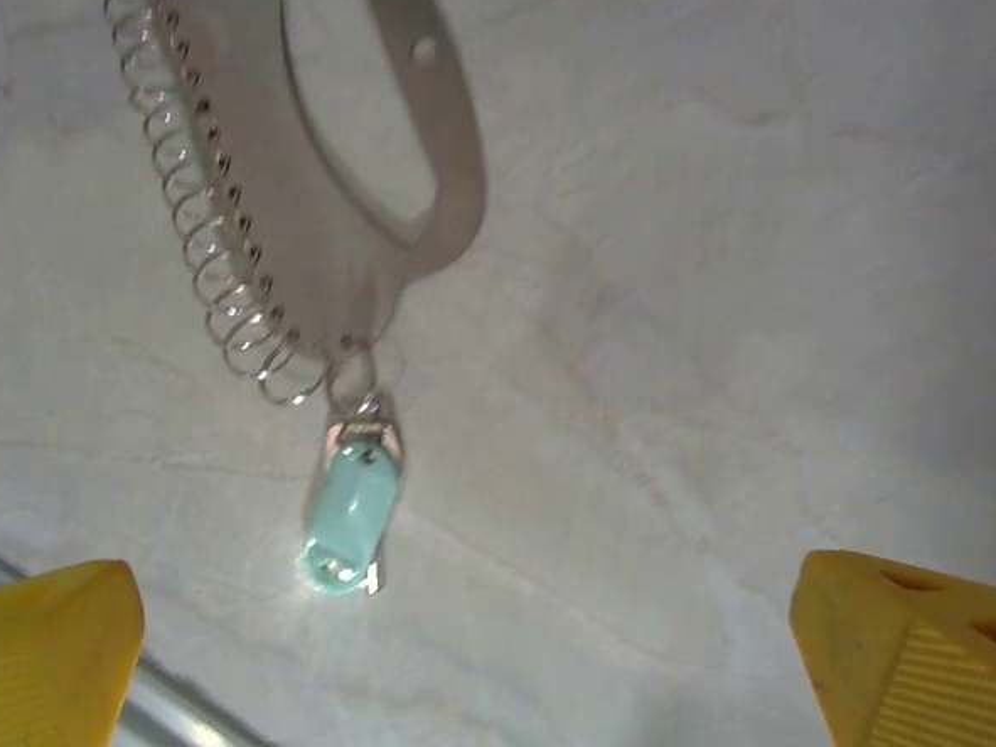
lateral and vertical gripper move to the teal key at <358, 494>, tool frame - 3.1 cm left, then 5.9 cm down.
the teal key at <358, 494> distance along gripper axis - 9.4 cm.
